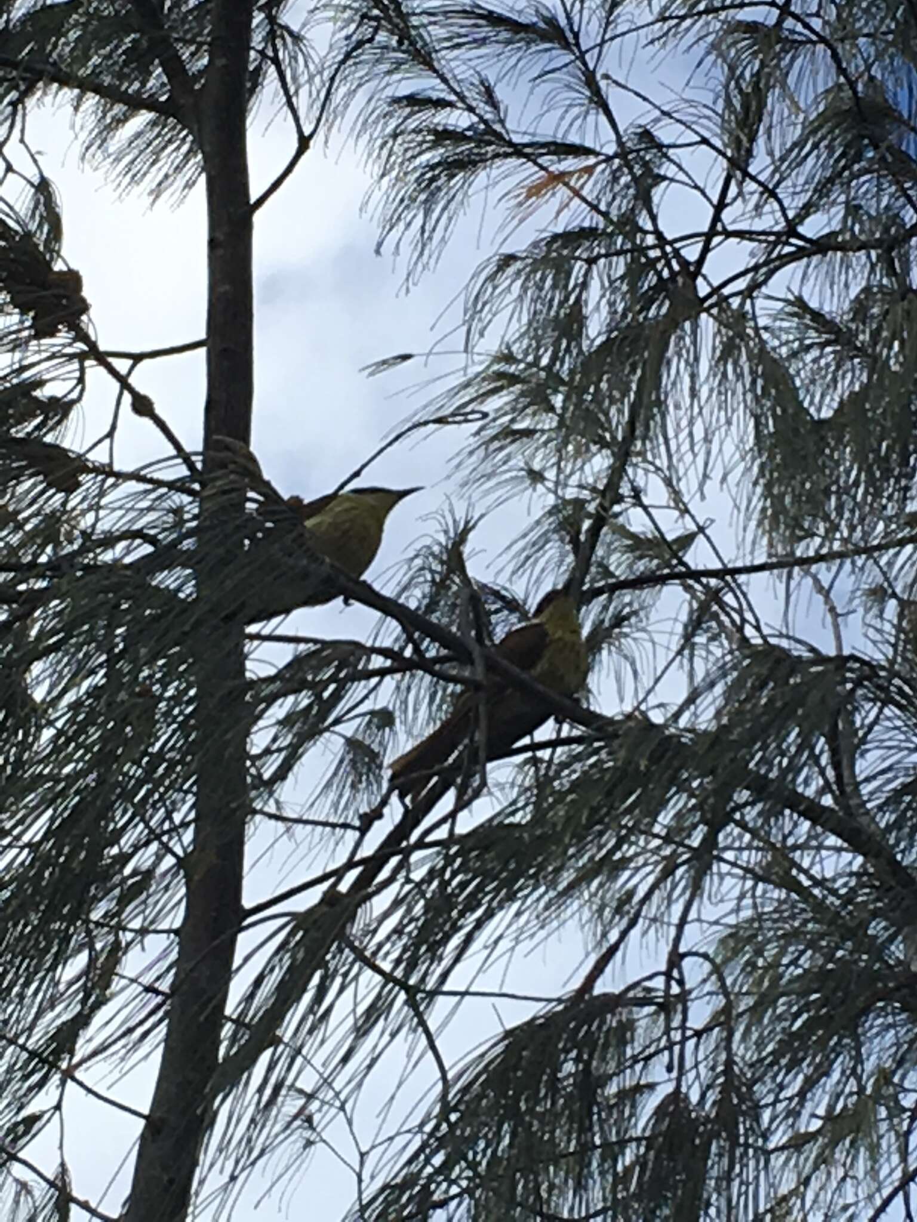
How far back from the lens is the bird at column 504, row 700? I need it in cm. No need to be exact. Spell it out.
Answer: one hundred ninety-eight centimetres
Is pixel column 798, row 499 farther from the camera than pixel column 360, row 945, or is it the other way around?
Answer: pixel column 798, row 499
Tell me which of pixel column 850, row 92 and pixel column 221, row 600 is more distant from the lens.
Answer: pixel column 850, row 92
how far between pixel column 850, row 92 and the bird at column 504, row 700
I need it in cm. No need to be exact. Spell it out.
Answer: forty-nine centimetres
